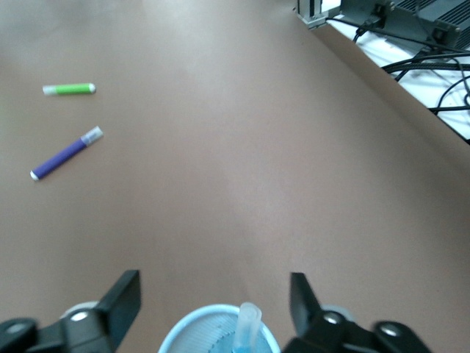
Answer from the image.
The TCP reaches the blue marker seen at (x=41, y=170) after a tool-frame translation of 0.307 m left, 0.036 m up and 0.307 m forward.
